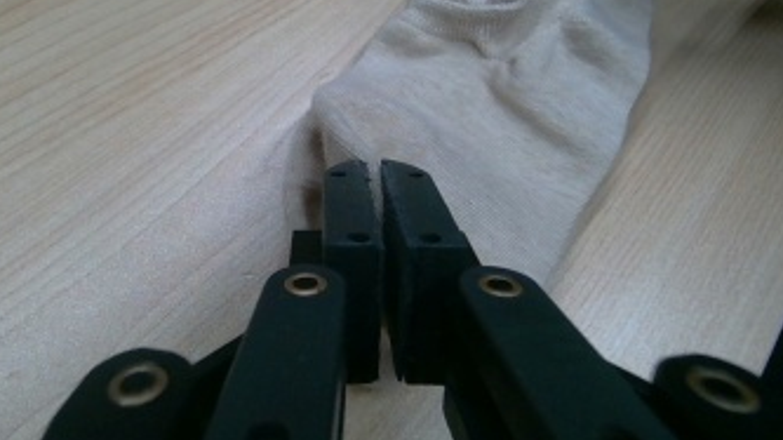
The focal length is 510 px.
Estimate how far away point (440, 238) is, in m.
0.079
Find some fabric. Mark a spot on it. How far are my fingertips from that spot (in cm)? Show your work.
Where the fingertips would meet: at (365, 208), depth ≈ 11.4 cm
Fabric: at (485, 92), depth ≈ 17.0 cm
Forward = object depth - fingertip depth = 17.0 - 11.4 = 5.6 cm
Right of the fingertips ≈ 4.5 cm
Down from the fingertips ≈ -3.5 cm
Distance = √(forward² + right² + down²) = √(5.6² + 4.5² + (-3.5)²) = 8.0 cm
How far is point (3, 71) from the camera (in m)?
0.169
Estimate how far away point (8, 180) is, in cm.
15.1
